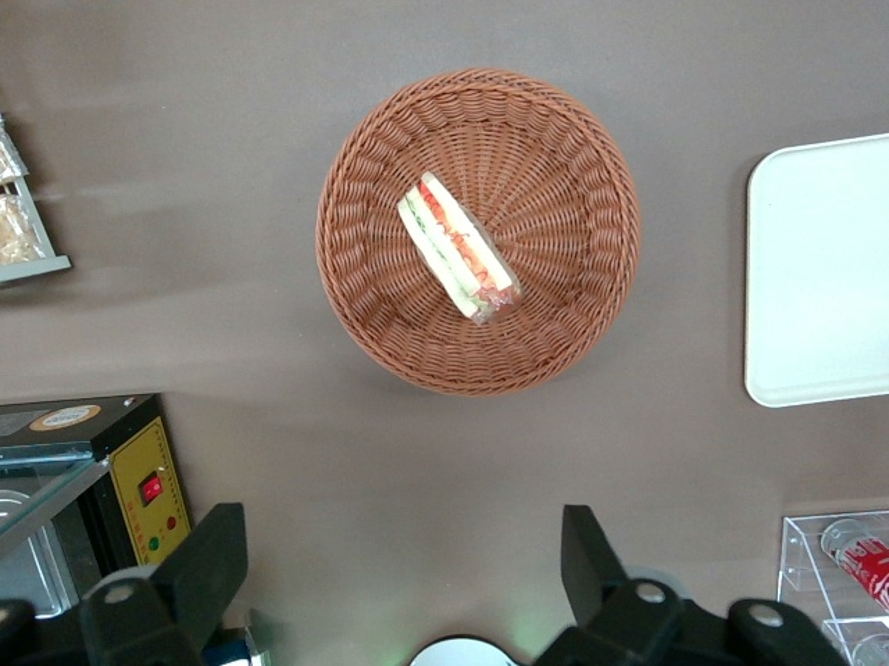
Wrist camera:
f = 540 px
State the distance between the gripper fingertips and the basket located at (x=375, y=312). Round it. 39 cm
